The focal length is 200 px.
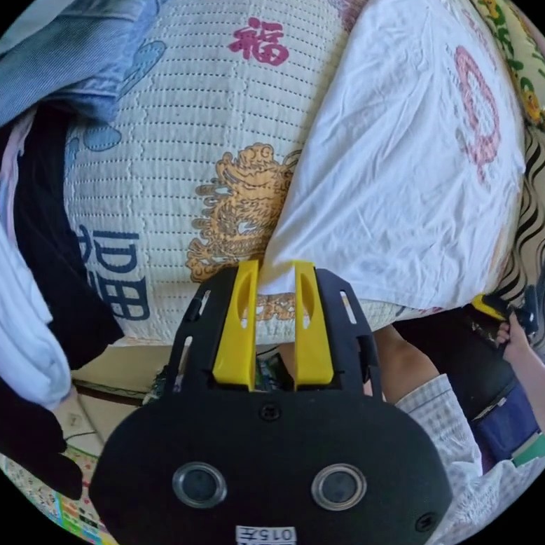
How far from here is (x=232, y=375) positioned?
0.064m

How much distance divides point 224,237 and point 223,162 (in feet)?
0.180

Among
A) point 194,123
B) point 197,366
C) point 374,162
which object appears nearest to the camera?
point 197,366

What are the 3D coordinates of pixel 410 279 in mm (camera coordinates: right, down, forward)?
(194, 12, 236)

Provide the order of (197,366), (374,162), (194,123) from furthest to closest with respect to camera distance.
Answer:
1. (374,162)
2. (194,123)
3. (197,366)

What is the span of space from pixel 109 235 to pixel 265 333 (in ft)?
0.565

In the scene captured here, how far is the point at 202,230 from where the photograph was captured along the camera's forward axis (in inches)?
5.49

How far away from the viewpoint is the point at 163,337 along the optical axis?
6.76 inches

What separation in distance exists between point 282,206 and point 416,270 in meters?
0.216

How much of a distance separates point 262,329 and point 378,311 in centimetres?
17.0

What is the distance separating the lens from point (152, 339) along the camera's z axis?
17.4 centimetres

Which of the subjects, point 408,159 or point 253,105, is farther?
point 408,159

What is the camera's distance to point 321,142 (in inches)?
5.11

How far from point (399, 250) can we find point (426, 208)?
0.063 meters

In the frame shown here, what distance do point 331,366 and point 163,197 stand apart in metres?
0.142

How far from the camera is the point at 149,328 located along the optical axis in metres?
0.161

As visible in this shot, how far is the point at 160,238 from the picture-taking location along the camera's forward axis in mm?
131

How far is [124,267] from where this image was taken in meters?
0.131

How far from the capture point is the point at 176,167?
114 millimetres

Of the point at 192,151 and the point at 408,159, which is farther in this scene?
the point at 408,159

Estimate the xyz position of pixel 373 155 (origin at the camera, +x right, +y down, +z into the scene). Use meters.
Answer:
(0.092, -0.104, 0.145)

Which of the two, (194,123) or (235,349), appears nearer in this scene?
(235,349)

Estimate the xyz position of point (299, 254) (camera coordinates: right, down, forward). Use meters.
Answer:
(0.023, -0.015, 0.167)
